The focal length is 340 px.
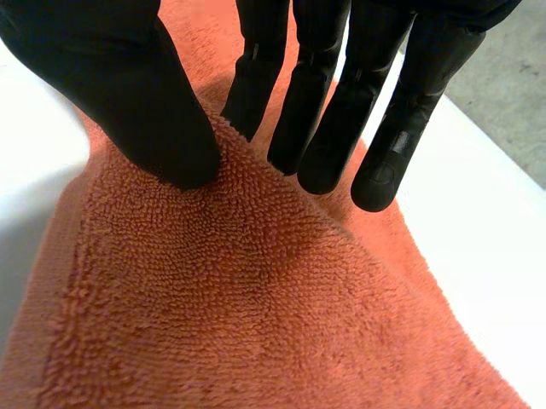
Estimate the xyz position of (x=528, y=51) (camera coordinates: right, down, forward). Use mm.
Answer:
(408, -238, 526)

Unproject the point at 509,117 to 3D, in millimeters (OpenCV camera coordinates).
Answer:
(413, -146, 573)

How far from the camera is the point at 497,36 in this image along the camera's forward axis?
21.14 inches

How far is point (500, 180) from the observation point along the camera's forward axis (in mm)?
444

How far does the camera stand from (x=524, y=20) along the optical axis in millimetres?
514

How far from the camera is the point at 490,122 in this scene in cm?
59.1

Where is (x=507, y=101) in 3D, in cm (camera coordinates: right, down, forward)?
(40.4, -17.1, 56.7)

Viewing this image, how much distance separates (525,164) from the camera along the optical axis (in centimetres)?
59.0

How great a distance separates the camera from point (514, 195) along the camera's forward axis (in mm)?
439

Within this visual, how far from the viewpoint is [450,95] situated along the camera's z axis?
0.605 meters

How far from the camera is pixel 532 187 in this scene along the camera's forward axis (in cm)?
54.1

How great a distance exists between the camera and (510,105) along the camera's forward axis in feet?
1.856

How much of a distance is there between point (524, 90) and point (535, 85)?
0.015m
